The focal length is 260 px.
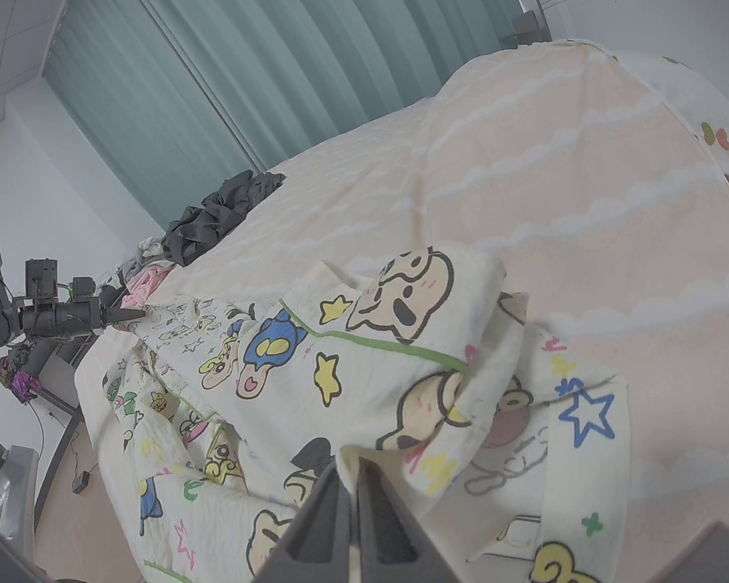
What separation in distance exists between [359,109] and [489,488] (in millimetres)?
1617

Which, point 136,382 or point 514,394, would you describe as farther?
point 136,382

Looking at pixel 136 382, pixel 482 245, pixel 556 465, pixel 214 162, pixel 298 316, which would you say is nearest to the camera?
pixel 556 465

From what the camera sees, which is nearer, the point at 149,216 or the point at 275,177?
the point at 275,177

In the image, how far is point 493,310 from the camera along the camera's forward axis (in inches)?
3.59

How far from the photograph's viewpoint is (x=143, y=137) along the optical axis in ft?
5.193

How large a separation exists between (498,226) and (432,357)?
137 millimetres

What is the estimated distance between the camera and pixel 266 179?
30.92 inches

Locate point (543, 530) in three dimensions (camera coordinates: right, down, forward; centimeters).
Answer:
(6.6, 8.1, 5.9)

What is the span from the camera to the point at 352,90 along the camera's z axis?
1229mm

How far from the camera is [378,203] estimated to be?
30.2 cm

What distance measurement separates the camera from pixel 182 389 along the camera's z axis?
7.69 inches

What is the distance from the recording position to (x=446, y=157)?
246mm

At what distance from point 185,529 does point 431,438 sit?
137mm

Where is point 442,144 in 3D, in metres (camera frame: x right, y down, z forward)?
(0.082, -0.156, 0.257)

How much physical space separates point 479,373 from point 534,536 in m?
0.066

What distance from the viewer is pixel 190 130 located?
1520mm

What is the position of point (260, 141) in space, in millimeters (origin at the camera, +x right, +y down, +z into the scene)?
(-653, -991, 1533)

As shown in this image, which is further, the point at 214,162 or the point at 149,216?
the point at 149,216

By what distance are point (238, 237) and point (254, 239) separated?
121mm

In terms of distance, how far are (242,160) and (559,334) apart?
2.037 m

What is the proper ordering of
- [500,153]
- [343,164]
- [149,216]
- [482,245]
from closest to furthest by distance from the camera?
[482,245]
[500,153]
[343,164]
[149,216]

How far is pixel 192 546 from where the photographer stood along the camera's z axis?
0.076 meters
